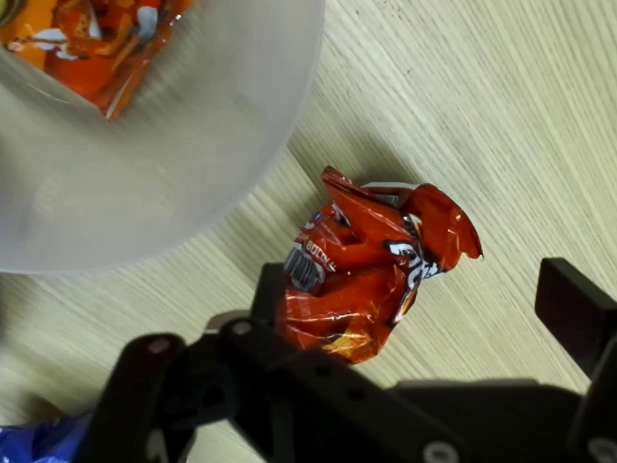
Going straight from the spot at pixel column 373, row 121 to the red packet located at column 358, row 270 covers 8 cm.
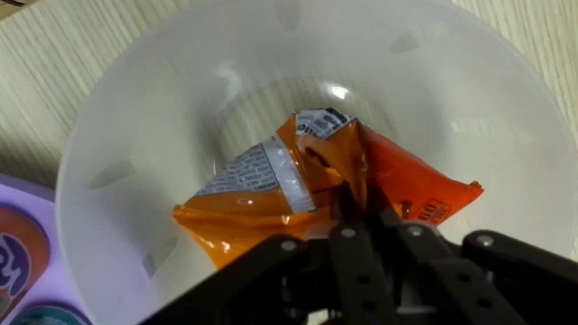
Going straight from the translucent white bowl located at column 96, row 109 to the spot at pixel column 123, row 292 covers 9 cm.
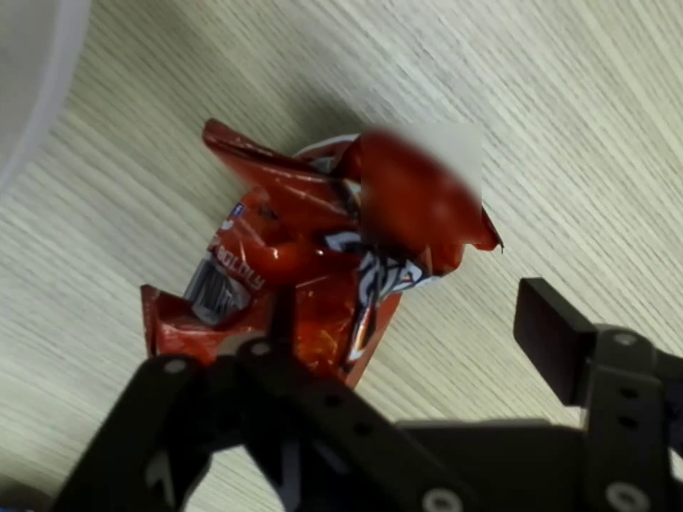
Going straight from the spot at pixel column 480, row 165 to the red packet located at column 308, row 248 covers 9 cm.
